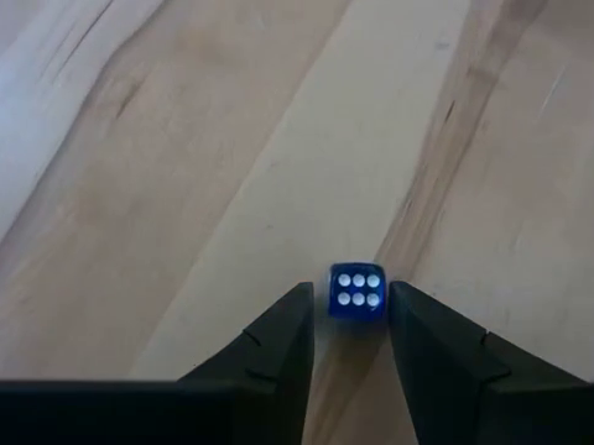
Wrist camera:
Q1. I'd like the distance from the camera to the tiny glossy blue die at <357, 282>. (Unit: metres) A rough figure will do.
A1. It's roughly 0.10 m from the lens.

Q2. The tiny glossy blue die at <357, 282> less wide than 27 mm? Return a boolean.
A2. True

